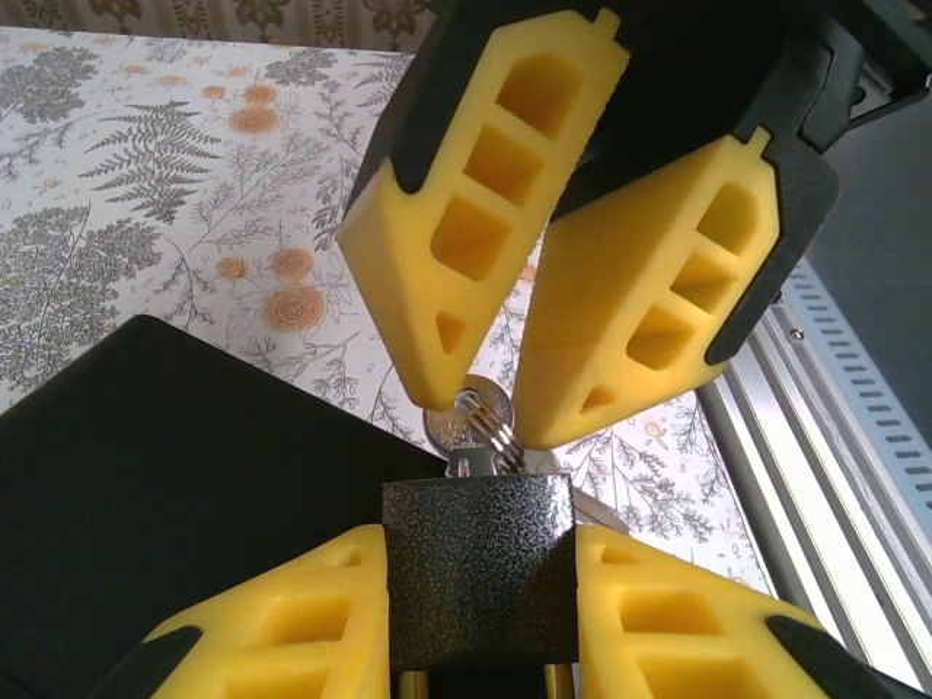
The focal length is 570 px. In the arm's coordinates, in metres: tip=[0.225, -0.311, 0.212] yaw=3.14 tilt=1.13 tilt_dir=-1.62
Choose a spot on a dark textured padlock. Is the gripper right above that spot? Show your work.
Dark textured padlock: at (481, 570)
Going straight down, the gripper lands at: (481, 558)
Error right in the image ≈ -0.001 m
Error up in the image ≈ -0.005 m
Image right, in the arm's axes = (cos(yaw), sin(yaw)) = (cos(3.14), sin(3.14)) = (-1.000, 0.002)
Image up, in the arm's axes = (-sin(yaw), cos(yaw)) = (-0.002, -1.000)
Move = error right * image right + error up * image up = -0.001 * (-1.000, 0.002) + (-0.005) * (-0.002, -1.000) = (0.001, 0.005) m
Goal = tip + move = (0.225, -0.311) + (0.001, 0.005) = (0.226, -0.306) m
Length of the move = sqrt(0.001^2 + 0.005^2) = 0.005 m
Lined up (within 0.02 m)? 0.005 < 0.02, so yes
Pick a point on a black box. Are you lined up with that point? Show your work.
Black box: at (147, 466)
Going straight down, the gripper lands at: (481, 558)
Error right in the image ≈ -0.065 m
Error up in the image ≈ 0.021 m
Image right, in the arm's axes = (cos(yaw), sin(yaw)) = (cos(3.14), sin(3.14)) = (-1.000, 0.002)
Image up, in the arm's axes = (-sin(yaw), cos(yaw)) = (-0.002, -1.000)
Move = error right * image right + error up * image up = -0.065 * (-1.000, 0.002) + 0.021 * (-0.002, -1.000) = (0.065, -0.021) m
Goal = tip + move = (0.225, -0.311) + (0.065, -0.021) = (0.290, -0.332) m
Length of the move = sqrt(0.065^2 + (-0.021)^2) = 0.068 m
Lined up (within 0.02 m)? 0.068 >= 0.02, so no
